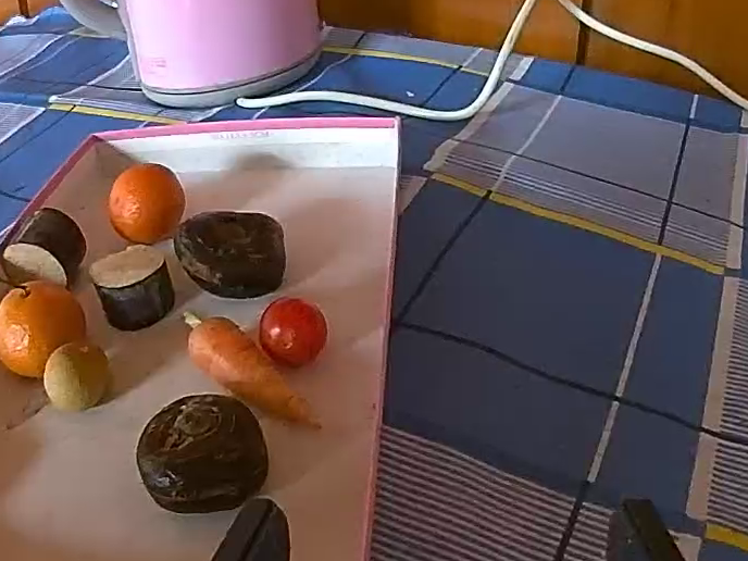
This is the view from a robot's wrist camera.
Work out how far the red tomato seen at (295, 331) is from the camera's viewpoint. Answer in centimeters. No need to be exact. 23
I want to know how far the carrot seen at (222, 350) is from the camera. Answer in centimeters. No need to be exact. 23
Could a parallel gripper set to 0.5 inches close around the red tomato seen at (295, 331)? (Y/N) N
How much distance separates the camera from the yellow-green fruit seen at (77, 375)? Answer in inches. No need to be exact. 8
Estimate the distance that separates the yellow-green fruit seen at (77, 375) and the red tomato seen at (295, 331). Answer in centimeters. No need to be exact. 8
